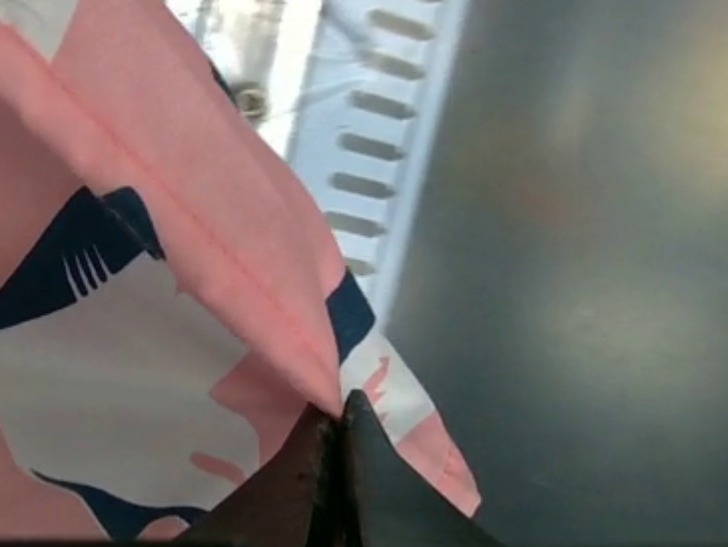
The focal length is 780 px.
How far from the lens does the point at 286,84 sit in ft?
0.681

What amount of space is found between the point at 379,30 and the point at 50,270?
107 mm

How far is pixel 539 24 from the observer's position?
23.2 centimetres

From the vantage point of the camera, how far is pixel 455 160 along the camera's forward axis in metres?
0.229

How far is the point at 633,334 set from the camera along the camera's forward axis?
0.260 metres

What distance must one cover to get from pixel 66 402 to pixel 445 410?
11.3 centimetres

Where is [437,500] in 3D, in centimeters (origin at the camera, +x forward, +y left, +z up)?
(9.0, -0.9, -2.7)

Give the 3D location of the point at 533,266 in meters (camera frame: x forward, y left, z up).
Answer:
(0.245, -0.053, 0.002)

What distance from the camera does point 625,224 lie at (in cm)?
25.3

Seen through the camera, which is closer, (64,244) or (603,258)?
(64,244)

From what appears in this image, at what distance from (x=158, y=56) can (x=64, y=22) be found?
15 millimetres

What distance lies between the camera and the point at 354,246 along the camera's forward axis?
0.222 m

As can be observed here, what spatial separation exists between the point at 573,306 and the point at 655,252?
0.110ft

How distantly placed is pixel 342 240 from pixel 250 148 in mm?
86

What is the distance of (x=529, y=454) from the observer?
0.840ft

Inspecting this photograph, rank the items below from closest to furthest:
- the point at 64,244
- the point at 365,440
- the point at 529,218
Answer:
the point at 365,440
the point at 64,244
the point at 529,218

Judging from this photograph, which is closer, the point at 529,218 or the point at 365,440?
the point at 365,440

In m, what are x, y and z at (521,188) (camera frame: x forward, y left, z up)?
(0.239, -0.048, 0.026)

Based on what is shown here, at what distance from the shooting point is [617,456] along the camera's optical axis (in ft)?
0.875

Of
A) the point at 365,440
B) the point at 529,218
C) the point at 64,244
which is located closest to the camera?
the point at 365,440

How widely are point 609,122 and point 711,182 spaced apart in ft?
0.145

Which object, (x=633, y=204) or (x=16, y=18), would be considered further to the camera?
(x=633, y=204)

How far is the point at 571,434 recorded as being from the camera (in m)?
0.260
